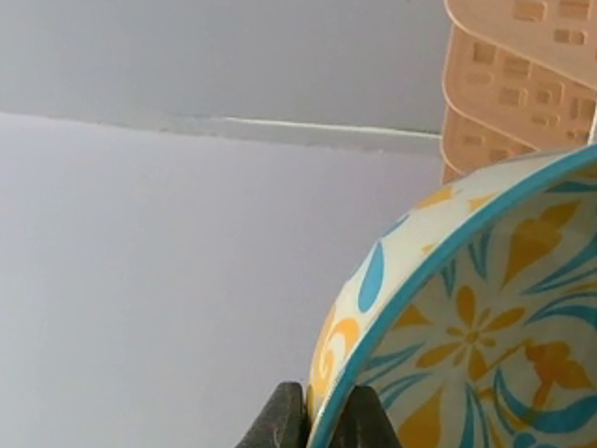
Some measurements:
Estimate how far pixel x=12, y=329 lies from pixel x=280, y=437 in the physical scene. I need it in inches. 26 in.
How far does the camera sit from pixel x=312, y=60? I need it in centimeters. 60 cm.
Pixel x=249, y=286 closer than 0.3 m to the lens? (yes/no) No.
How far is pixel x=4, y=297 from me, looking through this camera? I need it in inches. 29 in.
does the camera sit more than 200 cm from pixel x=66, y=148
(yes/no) No.
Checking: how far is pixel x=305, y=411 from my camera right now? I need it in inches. 5 in.
